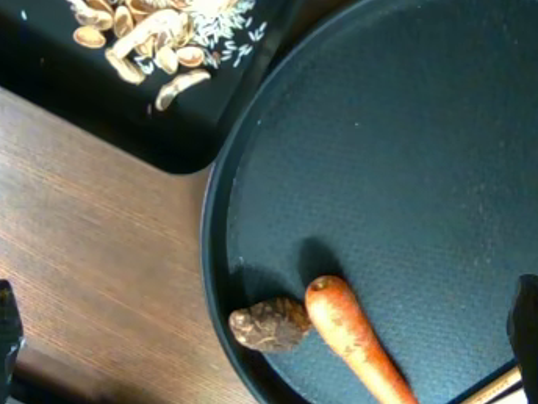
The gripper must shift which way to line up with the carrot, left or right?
Right.
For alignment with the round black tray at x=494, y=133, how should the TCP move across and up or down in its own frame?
Right 149 millimeters, down 77 millimeters.
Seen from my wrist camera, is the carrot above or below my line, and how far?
Down 181 millimeters.
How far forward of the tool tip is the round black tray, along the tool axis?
226 millimeters.
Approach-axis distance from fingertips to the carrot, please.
168 millimeters.
